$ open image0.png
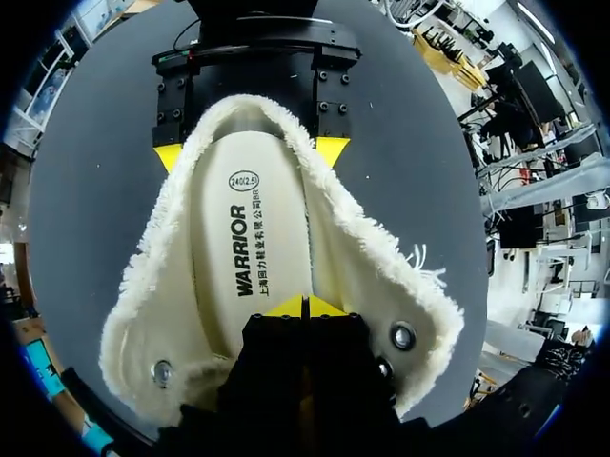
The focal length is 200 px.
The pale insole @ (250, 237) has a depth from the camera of 10 centimeters.
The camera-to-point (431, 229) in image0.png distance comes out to 16 centimeters.
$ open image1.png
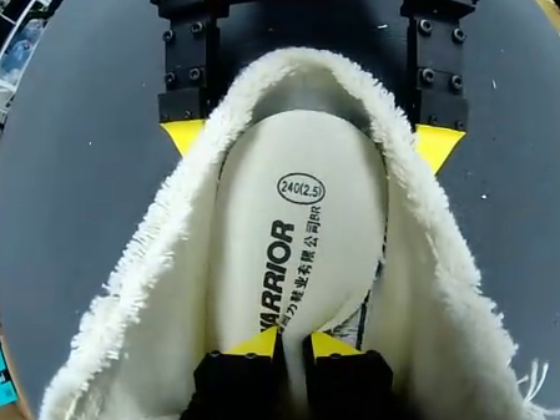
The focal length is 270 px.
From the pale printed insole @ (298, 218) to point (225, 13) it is 10 centimeters.
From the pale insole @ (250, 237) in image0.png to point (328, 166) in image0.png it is 5 centimeters.
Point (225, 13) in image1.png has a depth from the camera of 10 centimeters.
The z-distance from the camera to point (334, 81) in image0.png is 10 centimeters.
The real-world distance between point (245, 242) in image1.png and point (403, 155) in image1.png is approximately 7 centimeters.
